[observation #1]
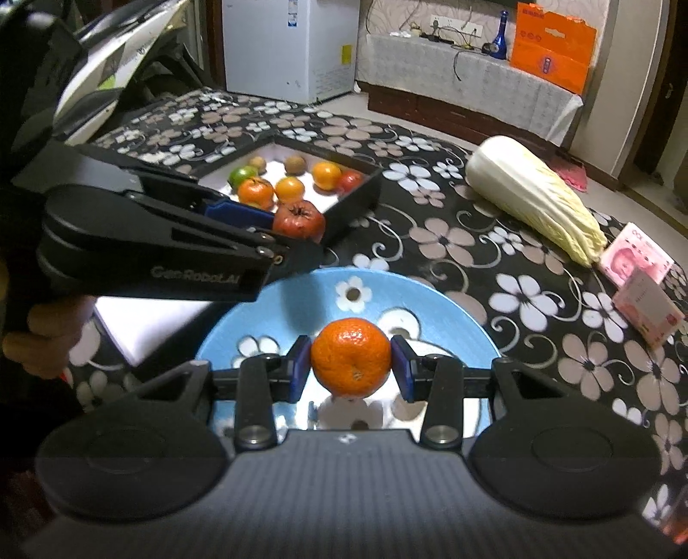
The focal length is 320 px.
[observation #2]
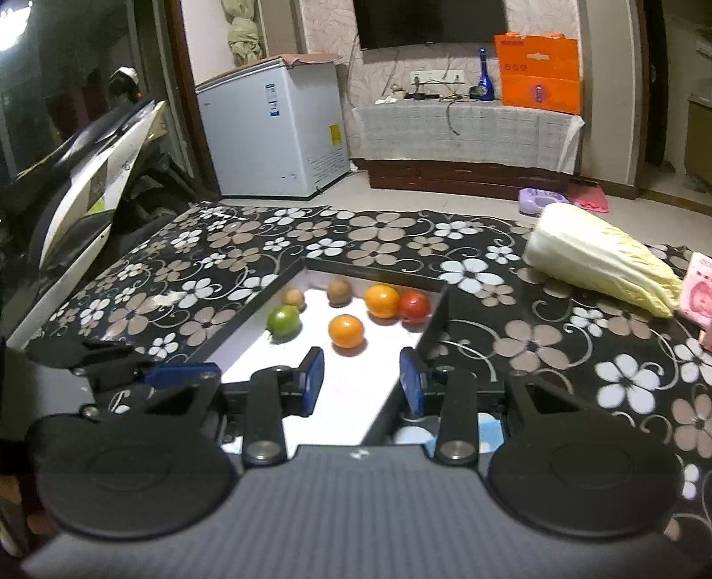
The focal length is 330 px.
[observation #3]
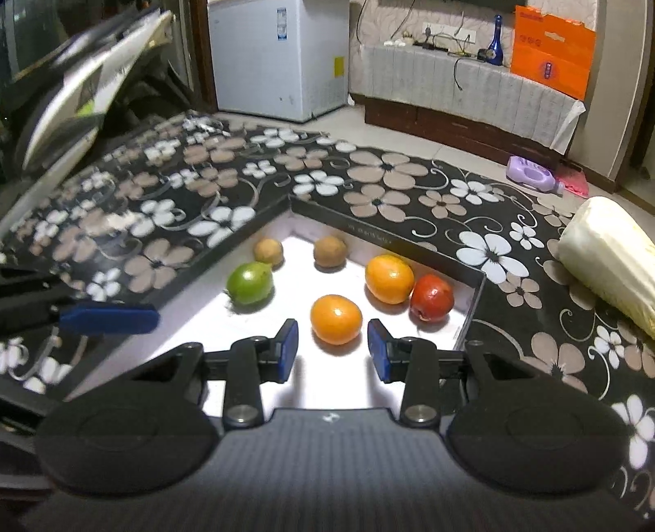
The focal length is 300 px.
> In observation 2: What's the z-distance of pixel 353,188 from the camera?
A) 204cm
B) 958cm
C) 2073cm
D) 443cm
A) 204cm
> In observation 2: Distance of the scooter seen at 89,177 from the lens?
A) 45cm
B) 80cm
B) 80cm
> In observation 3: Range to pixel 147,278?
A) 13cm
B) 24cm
B) 24cm
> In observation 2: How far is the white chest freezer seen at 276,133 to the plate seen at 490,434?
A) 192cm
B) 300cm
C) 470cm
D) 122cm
A) 192cm
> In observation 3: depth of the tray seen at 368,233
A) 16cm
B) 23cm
B) 23cm
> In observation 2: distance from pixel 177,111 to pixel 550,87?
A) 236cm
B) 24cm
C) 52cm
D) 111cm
A) 236cm
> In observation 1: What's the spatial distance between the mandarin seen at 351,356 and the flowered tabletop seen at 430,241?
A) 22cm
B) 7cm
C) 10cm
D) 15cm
A) 22cm
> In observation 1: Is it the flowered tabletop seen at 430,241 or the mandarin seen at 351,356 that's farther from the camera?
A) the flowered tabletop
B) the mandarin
A) the flowered tabletop
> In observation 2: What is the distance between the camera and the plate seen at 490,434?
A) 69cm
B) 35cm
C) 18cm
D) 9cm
C) 18cm
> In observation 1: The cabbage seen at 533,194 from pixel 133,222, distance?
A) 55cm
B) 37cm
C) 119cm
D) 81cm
B) 37cm
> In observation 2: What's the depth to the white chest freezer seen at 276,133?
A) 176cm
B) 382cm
A) 176cm
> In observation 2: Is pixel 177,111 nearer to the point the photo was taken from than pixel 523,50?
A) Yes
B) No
B) No
